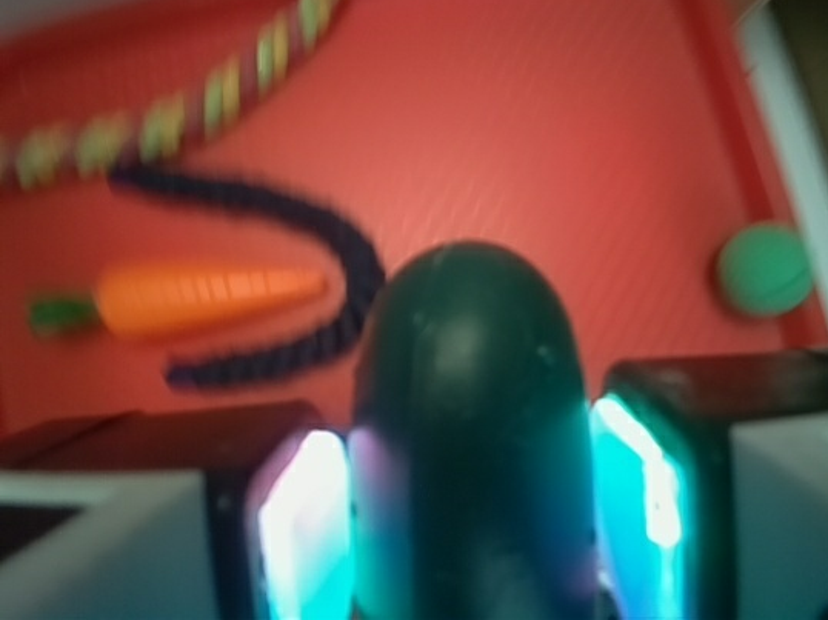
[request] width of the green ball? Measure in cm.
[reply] Approximately 4cm.
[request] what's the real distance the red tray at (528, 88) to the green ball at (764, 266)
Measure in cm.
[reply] About 14cm, straight-line.
